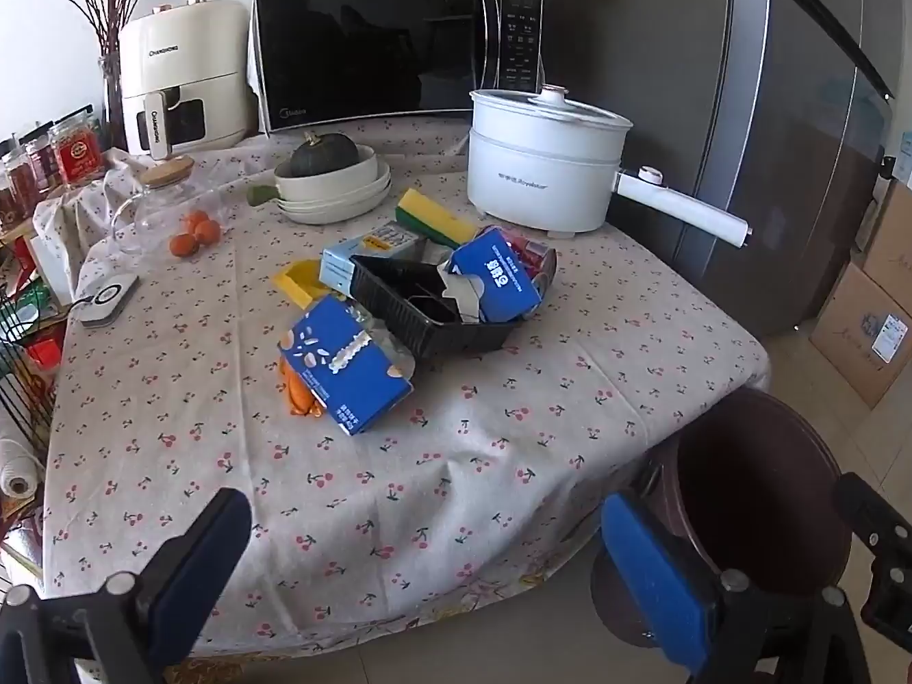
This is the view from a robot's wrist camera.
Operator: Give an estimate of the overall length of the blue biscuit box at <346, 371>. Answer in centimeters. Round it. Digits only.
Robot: 9
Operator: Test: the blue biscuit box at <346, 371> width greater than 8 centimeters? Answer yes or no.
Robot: No.
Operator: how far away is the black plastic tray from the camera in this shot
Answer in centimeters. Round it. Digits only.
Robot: 30
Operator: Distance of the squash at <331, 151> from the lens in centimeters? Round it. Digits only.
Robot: 51
